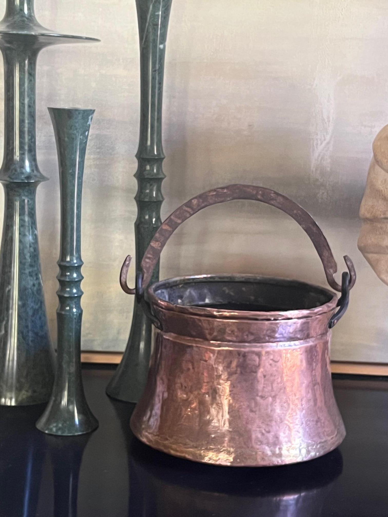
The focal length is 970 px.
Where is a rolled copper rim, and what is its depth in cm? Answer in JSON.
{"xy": [240, 313], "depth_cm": 100.4}
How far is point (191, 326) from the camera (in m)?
1.023
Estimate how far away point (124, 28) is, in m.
1.288
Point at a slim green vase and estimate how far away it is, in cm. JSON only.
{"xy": [70, 278], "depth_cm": 109.2}
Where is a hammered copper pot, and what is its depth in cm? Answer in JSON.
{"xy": [240, 354], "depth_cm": 101.3}
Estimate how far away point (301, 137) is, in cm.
129.7
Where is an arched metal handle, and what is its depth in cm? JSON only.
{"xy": [230, 196], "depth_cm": 111.4}
